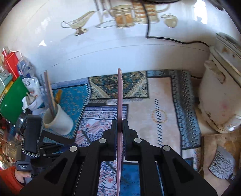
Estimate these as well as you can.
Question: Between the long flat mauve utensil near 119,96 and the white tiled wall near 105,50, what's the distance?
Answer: Around 23.2 centimetres.

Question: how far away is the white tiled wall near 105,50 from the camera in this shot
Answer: Around 28.3 centimetres.

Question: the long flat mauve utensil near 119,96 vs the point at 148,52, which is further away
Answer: The point at 148,52.

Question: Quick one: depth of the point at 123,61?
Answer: Around 31.3 centimetres.

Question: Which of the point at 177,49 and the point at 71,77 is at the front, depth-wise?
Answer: The point at 177,49.

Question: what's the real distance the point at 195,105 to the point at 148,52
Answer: Around 25.4 centimetres.

